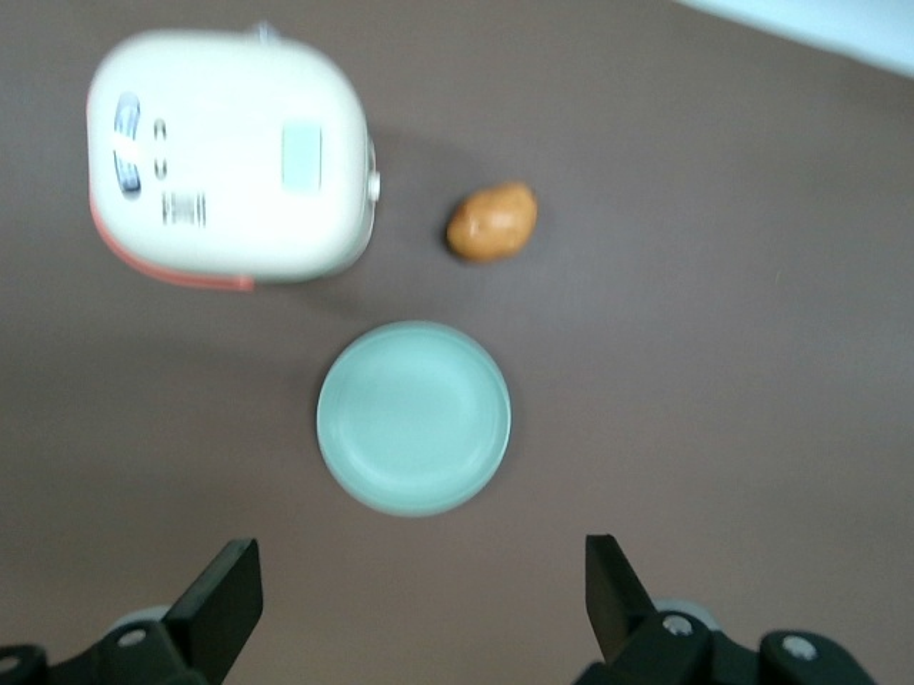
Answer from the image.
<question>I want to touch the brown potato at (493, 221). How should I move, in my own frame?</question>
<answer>3.5 cm to the right, 12.0 cm up and 37.7 cm forward.</answer>
